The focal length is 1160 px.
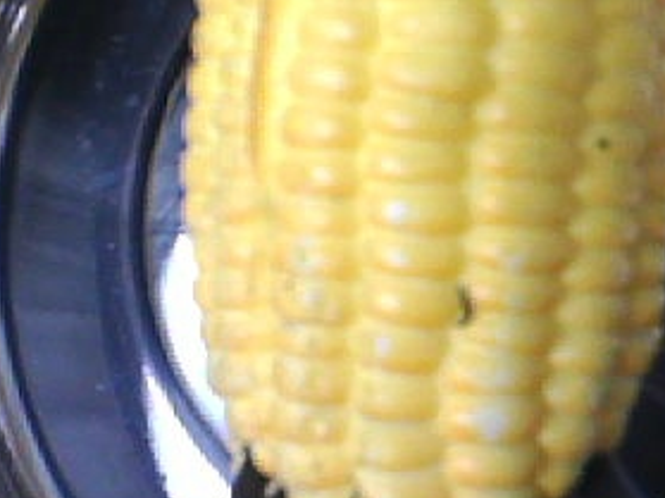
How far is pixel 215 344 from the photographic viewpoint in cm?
10.1

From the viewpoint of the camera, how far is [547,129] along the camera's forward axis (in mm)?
85

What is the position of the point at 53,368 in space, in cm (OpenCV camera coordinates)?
(-5.1, 2.2, 21.9)

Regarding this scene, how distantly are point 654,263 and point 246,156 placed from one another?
3.4 cm

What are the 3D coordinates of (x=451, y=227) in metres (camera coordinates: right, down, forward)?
(0.009, -0.002, 0.084)

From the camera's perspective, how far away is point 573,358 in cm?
8.8

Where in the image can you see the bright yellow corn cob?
(430, 106)

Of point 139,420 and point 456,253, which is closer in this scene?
point 456,253

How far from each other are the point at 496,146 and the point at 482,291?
1.1cm

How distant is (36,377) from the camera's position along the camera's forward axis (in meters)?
0.218

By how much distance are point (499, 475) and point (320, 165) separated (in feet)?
0.087

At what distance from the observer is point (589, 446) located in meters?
0.091

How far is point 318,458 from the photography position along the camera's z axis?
89mm

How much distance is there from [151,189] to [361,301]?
0.144 meters

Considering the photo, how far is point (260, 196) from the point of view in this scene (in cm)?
9.2

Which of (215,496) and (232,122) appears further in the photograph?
(215,496)

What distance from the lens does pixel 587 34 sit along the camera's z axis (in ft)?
0.280
